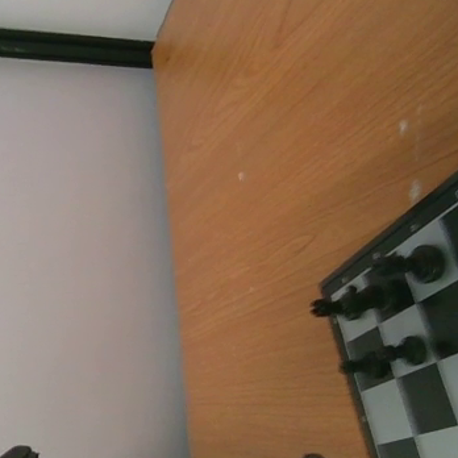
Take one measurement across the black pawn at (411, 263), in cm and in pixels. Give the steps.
True span ~ 3.5 cm
Edges: (374, 263), (445, 263)
Span in the image = 445 - 374 = 71 px
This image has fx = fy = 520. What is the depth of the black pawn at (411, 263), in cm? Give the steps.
Distance = focal length * true span / span in the image = 520 * 3.5 / 71 = 25.6 cm
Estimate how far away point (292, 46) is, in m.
0.395
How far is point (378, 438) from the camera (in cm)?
29.8
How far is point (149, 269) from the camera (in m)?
0.740
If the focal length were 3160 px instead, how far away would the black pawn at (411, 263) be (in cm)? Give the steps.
Distance = focal length * true span / span in the image = 3160 * 3.5 / 71 = 155.8 cm
